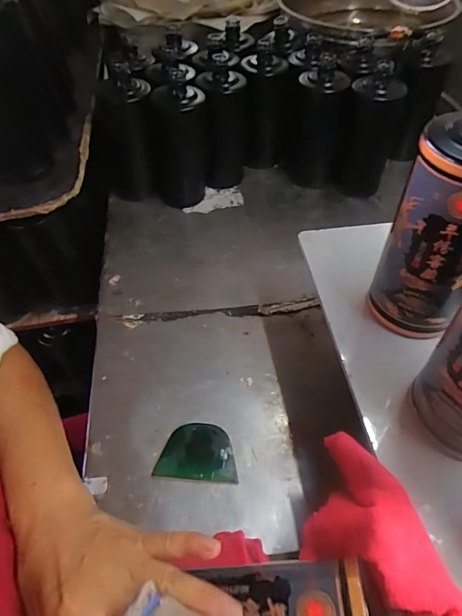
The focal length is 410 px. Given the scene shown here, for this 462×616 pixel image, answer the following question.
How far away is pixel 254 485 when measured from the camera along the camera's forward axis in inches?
15.68

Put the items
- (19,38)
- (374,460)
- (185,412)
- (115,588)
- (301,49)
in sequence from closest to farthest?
(115,588) < (374,460) < (185,412) < (19,38) < (301,49)

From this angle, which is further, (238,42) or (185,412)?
(238,42)

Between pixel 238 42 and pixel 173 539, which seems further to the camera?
pixel 238 42

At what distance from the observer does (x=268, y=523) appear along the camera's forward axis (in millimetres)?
376

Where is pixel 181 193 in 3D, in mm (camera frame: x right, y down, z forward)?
(-92, -211, 748)

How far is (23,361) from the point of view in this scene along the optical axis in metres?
0.386

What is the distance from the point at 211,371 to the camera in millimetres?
482

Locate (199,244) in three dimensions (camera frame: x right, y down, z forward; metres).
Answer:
(-0.049, -0.098, 0.632)

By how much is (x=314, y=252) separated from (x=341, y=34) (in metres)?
0.454

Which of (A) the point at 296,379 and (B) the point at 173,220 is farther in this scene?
(B) the point at 173,220

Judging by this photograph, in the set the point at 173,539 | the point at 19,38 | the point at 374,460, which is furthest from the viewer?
the point at 19,38

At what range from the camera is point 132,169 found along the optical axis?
0.720 meters

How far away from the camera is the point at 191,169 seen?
0.708 meters

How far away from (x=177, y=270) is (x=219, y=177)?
22.2cm

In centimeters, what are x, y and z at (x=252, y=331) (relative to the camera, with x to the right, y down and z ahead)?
(2.8, 3.0, 52.7)

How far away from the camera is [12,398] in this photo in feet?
1.152

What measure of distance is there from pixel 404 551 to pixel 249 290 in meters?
0.382

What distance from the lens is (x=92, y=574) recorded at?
23.3 centimetres

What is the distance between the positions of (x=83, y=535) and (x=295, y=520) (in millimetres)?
201

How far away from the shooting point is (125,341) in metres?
0.511

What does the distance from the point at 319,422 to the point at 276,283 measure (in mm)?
216

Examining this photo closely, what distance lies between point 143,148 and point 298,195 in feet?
0.903
